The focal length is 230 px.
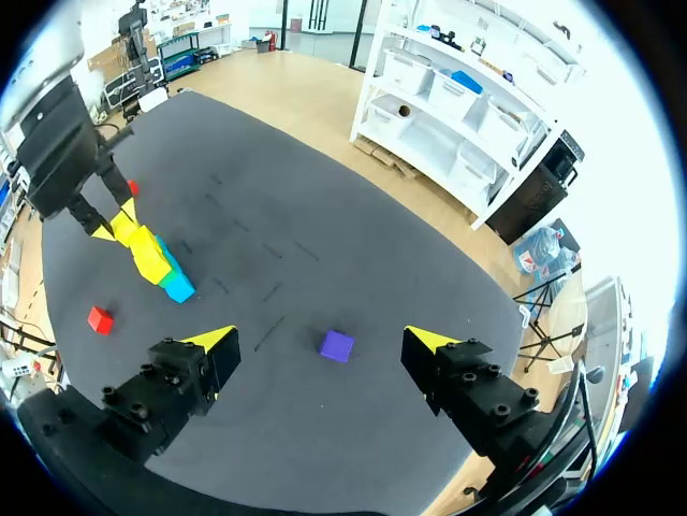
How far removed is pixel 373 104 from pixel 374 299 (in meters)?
1.424

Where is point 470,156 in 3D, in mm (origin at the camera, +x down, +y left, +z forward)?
(-624, -932, 1196)

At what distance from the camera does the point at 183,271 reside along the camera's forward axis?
27.5 cm

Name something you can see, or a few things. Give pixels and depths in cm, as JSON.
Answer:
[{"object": "purple cube", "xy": [335, 344], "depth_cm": 23.5}]

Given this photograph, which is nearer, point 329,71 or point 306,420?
point 306,420

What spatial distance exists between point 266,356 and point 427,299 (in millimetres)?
235

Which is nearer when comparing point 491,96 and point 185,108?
point 185,108

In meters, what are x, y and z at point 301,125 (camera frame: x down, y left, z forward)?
(-1.004, 0.228, 1.612)

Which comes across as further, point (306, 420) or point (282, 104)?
point (282, 104)

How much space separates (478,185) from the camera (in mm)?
1180

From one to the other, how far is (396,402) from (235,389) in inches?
7.93

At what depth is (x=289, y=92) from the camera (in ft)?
6.129

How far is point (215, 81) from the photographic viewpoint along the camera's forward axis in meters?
1.966

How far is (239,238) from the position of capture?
313 millimetres

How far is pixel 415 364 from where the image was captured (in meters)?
0.091

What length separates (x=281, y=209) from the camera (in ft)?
1.133

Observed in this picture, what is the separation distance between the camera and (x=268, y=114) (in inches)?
64.71

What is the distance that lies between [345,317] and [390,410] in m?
0.140
